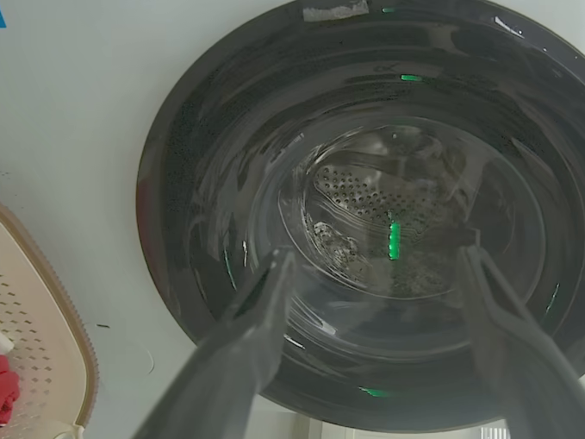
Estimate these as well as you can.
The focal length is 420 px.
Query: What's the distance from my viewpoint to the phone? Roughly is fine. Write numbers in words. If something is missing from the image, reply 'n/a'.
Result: n/a
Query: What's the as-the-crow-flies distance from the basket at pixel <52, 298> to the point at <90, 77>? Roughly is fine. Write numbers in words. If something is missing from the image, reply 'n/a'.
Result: Twenty-three centimetres.
